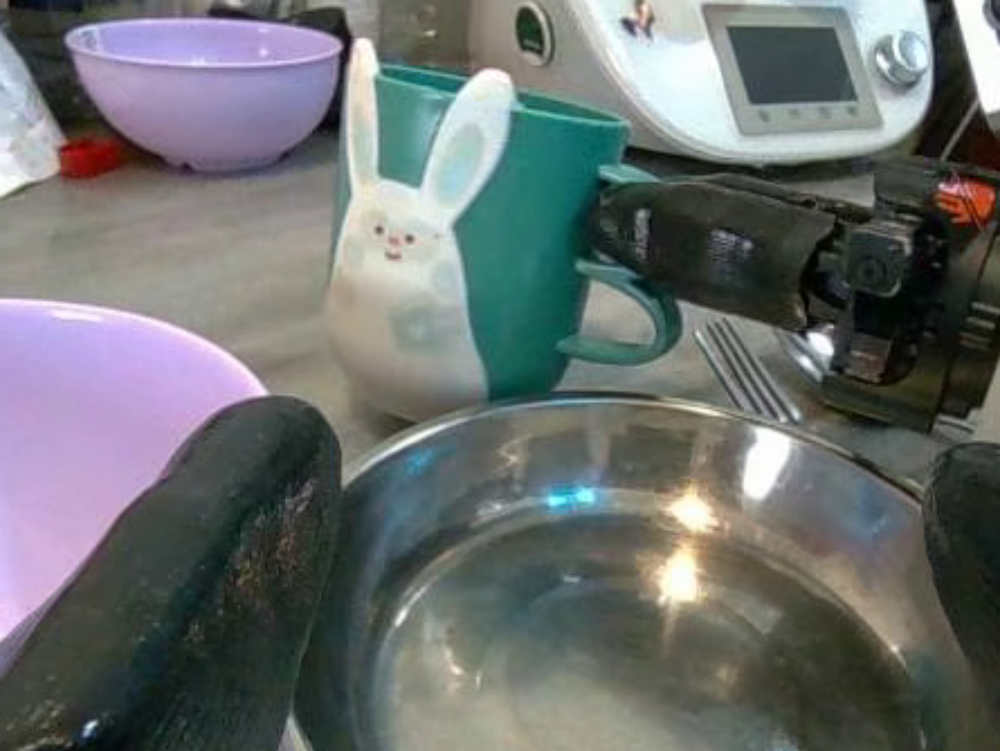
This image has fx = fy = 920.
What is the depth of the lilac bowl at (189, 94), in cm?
46.6
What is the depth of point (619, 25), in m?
0.524
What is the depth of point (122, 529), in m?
0.070
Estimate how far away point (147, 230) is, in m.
0.425
